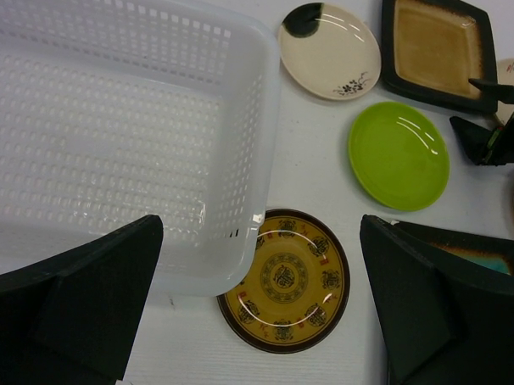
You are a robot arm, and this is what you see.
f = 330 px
Q1. Which half of the photo could you skip when looking for the part of the plastic bin seen at column 139, row 92, right or left?
A1. Right

Q2. With x growing to the right, is centre_x minus the plastic bin seen at column 139, row 92's x greater than zero?
A2. Yes

